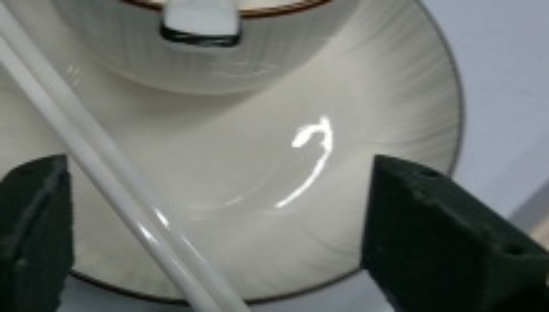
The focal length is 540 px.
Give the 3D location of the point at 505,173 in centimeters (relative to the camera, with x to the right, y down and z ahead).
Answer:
(8.7, 0.7, 22.8)

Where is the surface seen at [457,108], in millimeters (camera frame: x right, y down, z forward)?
(60, -16, 197)

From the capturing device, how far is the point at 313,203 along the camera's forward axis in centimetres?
19.2

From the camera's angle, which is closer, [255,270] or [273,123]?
[255,270]

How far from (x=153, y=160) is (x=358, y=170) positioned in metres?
0.07

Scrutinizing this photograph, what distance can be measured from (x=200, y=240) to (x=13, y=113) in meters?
0.08

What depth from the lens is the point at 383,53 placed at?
8.83 inches

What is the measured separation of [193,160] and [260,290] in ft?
0.20

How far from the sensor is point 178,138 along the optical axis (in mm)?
199

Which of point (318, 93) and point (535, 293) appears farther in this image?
point (318, 93)

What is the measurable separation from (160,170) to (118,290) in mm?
60

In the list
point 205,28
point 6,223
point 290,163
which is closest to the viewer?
point 6,223

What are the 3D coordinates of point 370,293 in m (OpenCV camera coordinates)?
(0.031, 0.046, 0.188)

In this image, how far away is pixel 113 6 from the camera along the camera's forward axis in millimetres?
139

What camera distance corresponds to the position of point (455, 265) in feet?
0.27

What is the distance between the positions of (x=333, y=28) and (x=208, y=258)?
8.0 cm

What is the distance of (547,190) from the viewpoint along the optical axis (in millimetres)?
221

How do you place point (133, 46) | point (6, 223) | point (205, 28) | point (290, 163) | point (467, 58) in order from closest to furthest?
point (6, 223) → point (205, 28) → point (133, 46) → point (290, 163) → point (467, 58)

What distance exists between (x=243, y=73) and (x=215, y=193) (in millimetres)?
47

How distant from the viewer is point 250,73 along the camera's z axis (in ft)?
0.54

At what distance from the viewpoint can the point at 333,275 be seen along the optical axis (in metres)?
0.16

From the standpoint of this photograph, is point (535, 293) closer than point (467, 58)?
Yes

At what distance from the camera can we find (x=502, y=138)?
0.784ft
